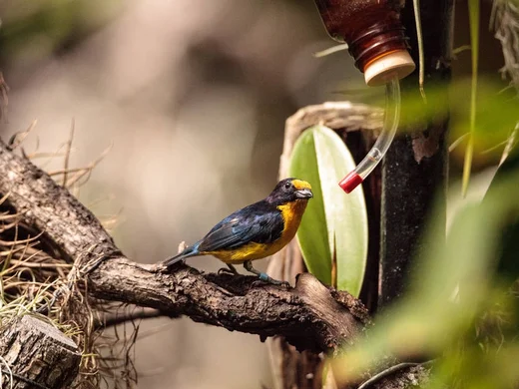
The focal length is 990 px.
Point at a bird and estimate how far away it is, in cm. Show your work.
Position in the image: (254, 229)
Edges: (164, 265), (311, 194)
Apparent size = √((311 - 164)² + (265 - 194)²) = 163 px
Physical size ≈ 11.0 cm
Distance from the camera = focal length · physical size / apparent size = 990 · 11.0 / 163 = 66.8 cm
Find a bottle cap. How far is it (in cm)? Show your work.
Position in the image: (389, 68)
Edges: (364, 77), (411, 59)
Apparent size = √((411 - 364)² + (77 - 59)²) = 50 px
Physical size ≈ 2.8 cm
Distance from the camera = focal length · physical size / apparent size = 990 · 2.8 / 50 = 55.4 cm
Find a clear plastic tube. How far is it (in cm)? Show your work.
Position in the image: (381, 139)
Edges: (348, 193), (398, 79)
Apparent size = √((398 - 348)² + (193 - 79)²) = 124 px
Physical size ≈ 7.4 cm
Distance from the camera = focal length · physical size / apparent size = 990 · 7.4 / 124 = 59.1 cm
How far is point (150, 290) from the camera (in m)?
0.66
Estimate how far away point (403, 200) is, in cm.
71.1
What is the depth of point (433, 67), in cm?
68.0
